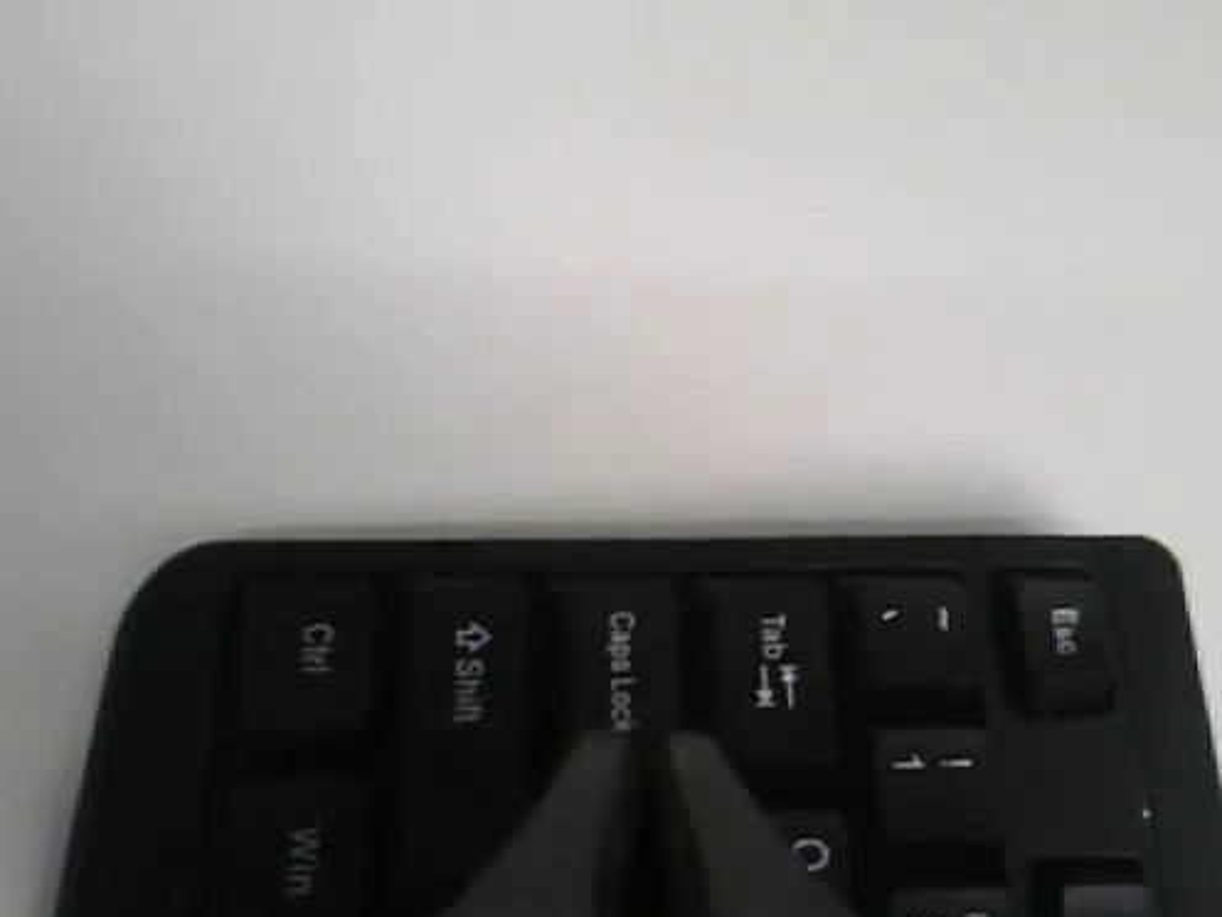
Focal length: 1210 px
**Question:** which direction does the keyboard at x=962, y=721 need to be dragged to reach the key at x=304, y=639, right or left?
**Answer:** left

**Question:** Is the key wider than 4cm across?
**Answer:** no

